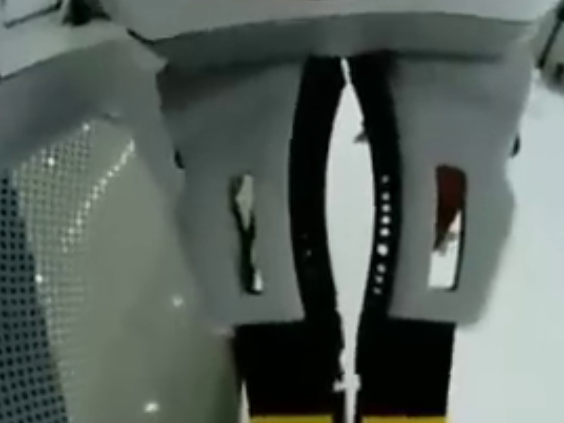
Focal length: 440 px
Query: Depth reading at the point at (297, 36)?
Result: Looks like 8.1 cm.
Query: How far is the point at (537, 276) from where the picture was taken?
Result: Its depth is about 35.0 cm.
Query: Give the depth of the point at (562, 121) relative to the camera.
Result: The camera is 104.5 cm from the point at (562, 121).
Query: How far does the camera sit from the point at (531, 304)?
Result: Roughly 31.4 cm.
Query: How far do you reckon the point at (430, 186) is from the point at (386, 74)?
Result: approx 2.6 cm
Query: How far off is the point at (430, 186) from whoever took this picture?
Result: 9.2 cm, roughly.
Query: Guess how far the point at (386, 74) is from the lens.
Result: Close to 9.1 cm.
